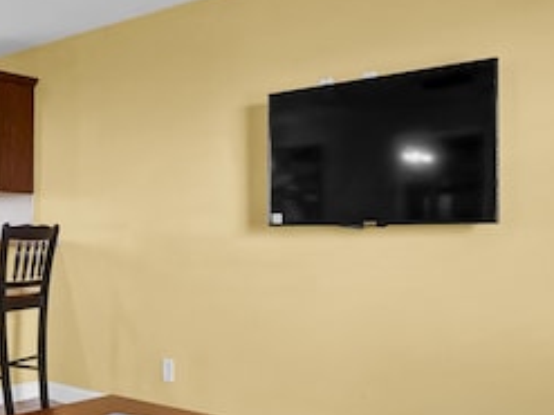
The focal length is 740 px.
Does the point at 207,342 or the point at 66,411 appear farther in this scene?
the point at 207,342

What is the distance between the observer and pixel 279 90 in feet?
12.3

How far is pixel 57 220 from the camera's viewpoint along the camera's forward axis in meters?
4.86

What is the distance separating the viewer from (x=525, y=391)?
2949 mm

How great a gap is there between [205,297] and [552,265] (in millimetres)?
1853

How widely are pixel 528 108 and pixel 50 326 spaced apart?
10.9 feet

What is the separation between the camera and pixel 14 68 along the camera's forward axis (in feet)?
17.1

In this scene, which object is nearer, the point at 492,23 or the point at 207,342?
the point at 492,23

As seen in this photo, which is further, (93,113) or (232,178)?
(93,113)

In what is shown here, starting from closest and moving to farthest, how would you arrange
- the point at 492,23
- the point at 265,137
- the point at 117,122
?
1. the point at 492,23
2. the point at 265,137
3. the point at 117,122

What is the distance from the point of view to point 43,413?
2.45m

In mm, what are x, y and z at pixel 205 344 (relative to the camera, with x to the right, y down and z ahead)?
(-398, 756, 3999)

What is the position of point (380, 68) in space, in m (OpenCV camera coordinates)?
(0.46, -0.62, 3.41)

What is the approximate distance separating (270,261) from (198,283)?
0.51 m

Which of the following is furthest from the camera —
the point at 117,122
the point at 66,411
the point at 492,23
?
the point at 117,122

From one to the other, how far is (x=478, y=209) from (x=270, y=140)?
1.13m

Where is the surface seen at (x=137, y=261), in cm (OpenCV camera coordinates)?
(-83, 33, 435)

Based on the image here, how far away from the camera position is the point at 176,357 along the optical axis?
13.5 ft

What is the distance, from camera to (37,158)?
5033 mm

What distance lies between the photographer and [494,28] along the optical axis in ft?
10.2

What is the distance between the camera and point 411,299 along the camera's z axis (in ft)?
10.7

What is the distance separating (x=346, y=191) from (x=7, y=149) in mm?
2616

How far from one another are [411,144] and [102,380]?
98.5 inches
